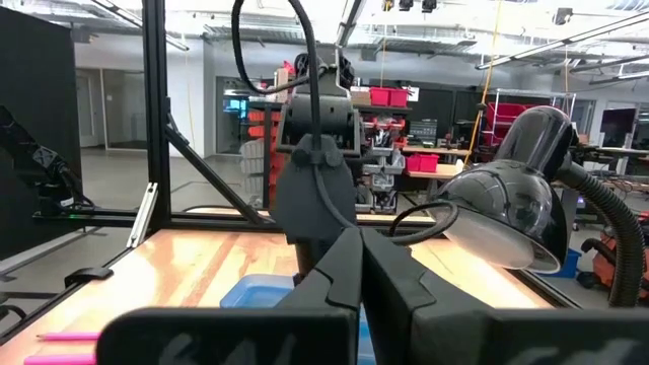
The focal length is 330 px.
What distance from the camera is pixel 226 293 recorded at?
50.3cm

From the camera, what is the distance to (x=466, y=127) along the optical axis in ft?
11.784

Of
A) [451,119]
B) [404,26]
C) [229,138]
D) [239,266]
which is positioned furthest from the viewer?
[229,138]

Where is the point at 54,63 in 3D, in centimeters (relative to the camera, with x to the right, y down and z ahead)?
(-199.8, -87.6, 240.6)

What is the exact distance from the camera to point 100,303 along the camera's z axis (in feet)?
1.499

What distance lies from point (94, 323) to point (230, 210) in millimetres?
445

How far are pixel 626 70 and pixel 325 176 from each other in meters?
5.979

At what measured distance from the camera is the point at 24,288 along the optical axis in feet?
6.407

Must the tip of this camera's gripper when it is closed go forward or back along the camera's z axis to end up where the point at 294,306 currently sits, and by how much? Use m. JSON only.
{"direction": "back", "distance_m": 0.051}

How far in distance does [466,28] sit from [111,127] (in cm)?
493.4

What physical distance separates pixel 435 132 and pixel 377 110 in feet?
5.236

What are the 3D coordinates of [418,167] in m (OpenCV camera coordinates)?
(0.686, -0.112, 2.472)

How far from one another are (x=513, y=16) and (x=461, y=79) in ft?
2.987

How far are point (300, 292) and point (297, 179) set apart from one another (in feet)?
0.573

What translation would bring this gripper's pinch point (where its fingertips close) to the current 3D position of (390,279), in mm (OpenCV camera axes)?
(3, 2, -40)

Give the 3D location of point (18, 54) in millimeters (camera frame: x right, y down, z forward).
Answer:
(-1992, -831, 2129)

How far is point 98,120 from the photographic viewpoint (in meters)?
4.459

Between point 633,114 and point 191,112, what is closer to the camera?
point 633,114

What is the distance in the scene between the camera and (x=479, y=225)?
29.5 cm

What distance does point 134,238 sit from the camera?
64.8 centimetres

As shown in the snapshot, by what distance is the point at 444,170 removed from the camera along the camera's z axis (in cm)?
256.8

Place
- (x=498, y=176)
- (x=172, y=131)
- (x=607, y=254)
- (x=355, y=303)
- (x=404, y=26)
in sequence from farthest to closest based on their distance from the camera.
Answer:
(x=404, y=26), (x=607, y=254), (x=172, y=131), (x=498, y=176), (x=355, y=303)

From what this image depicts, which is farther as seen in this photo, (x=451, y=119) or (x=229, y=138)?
(x=229, y=138)

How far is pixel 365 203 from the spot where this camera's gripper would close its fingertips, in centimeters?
224.3

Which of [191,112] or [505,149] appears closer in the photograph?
[505,149]

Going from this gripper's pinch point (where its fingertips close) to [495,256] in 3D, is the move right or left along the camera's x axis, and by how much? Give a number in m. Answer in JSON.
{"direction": "right", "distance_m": 0.148}

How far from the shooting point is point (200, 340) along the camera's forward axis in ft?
0.115
